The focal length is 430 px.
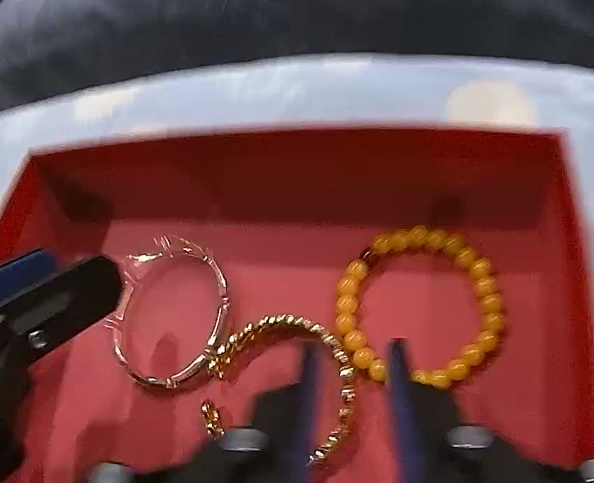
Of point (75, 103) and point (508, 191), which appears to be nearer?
point (508, 191)

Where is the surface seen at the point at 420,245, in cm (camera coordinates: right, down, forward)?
(4.8, 0.1, 16.6)

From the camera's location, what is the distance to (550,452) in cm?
11.2

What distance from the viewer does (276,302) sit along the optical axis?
6.77 inches

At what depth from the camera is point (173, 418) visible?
15.8 centimetres

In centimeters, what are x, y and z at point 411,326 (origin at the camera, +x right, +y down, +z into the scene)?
(4.2, 3.1, 15.3)

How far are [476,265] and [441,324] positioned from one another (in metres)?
0.03

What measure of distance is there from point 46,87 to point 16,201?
2.477 feet

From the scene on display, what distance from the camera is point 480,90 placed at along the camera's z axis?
0.663ft

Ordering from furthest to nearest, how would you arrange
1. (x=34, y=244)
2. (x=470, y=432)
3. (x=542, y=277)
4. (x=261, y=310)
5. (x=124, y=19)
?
(x=124, y=19) → (x=34, y=244) → (x=261, y=310) → (x=542, y=277) → (x=470, y=432)

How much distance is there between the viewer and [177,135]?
164 mm

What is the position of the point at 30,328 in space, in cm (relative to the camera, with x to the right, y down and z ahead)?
(-6.9, 2.1, 9.4)

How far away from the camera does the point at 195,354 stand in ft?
0.56

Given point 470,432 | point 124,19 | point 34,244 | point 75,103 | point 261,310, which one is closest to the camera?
point 470,432

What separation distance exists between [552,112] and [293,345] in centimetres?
16.8

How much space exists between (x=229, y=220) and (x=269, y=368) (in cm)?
7.0

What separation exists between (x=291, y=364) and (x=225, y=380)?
2.7cm

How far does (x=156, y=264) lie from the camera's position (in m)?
0.20

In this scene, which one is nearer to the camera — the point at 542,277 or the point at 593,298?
the point at 593,298

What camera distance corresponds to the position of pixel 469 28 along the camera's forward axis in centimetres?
54.8

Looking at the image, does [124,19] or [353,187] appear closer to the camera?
[353,187]

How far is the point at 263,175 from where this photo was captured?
0.563ft

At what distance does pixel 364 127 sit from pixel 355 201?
0.04 meters
